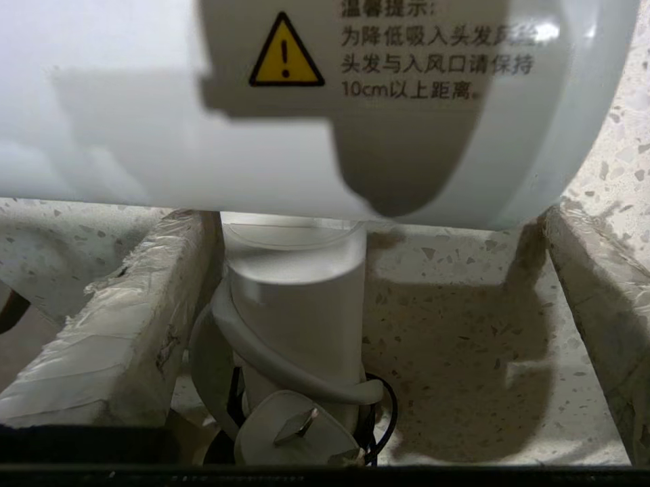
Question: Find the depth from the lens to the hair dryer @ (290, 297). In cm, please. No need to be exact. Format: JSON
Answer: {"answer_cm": 10}

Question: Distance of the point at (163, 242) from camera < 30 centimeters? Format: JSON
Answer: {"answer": true}

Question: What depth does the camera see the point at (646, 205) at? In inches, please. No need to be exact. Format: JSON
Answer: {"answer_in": 5}

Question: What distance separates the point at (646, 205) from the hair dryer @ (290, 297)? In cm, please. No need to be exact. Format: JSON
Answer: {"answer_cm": 11}

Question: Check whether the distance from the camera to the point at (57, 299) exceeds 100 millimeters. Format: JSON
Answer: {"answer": true}

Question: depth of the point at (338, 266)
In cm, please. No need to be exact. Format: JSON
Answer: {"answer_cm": 10}

